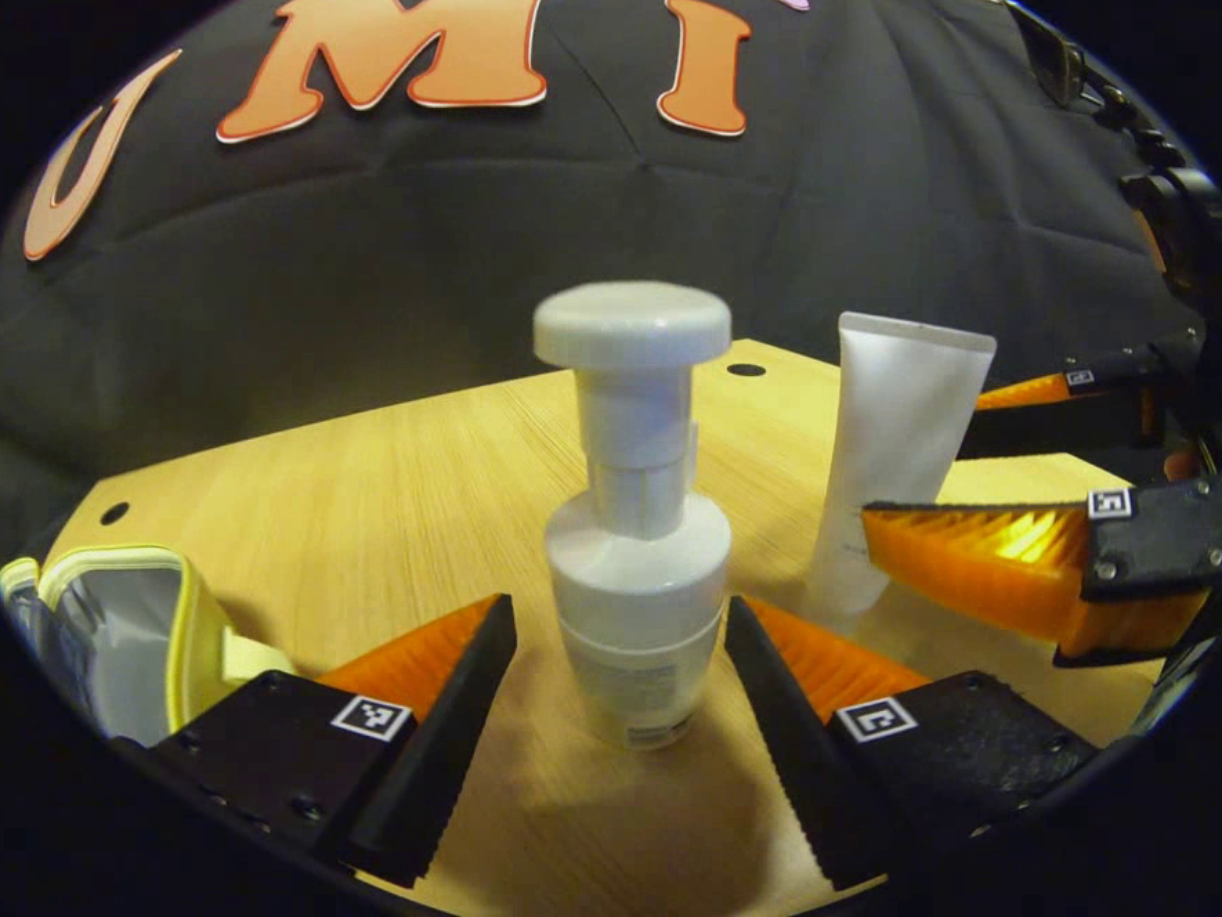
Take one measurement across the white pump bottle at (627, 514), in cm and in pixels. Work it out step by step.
Real size ~ 4.4 cm
Endpoints: (553, 514), (723, 514)
Apparent size = 723 - 553 = 170 px
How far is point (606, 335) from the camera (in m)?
0.071
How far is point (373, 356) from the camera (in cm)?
46.6
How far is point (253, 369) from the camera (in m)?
0.386
